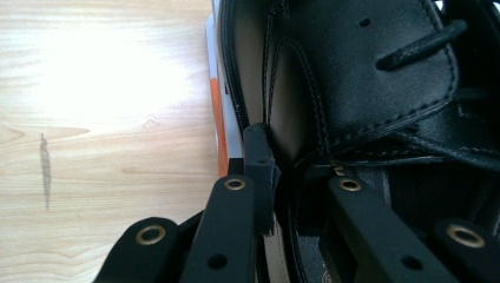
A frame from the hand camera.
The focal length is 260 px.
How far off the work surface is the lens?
34.3 cm

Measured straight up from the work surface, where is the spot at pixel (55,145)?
0.0 cm

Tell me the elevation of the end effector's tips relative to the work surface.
23.5 cm

